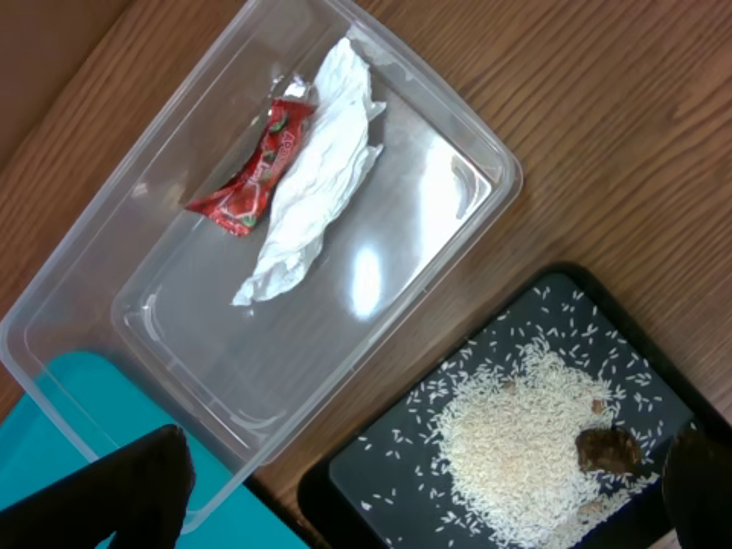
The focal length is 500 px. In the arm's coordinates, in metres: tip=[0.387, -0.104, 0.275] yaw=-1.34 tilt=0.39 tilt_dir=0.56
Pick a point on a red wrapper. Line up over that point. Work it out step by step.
Red wrapper: at (235, 206)
Spot straight below the gripper: (475, 295)
Gap right in the picture ≈ -0.181 m
Gap up in the picture ≈ 0.066 m
Picture right, in the arm's axes = (cos(yaw), sin(yaw)) = (cos(-1.34), sin(-1.34)) = (0.229, -0.973)
Picture up, in the arm's axes = (-sin(yaw), cos(yaw)) = (0.973, 0.229)
Move = gap right × picture right + gap up × picture up = -0.181 × (0.229, -0.973) + 0.066 × (0.973, 0.229) = (0.023, 0.191) m
Target = tip + move = (0.387, -0.104) + (0.023, 0.191) = (0.410, 0.087) m
Distance to move = √(0.023² + 0.191²) = 0.192 m
Already lined up (within 0.02 m)? 0.192 ≥ 0.02, so no
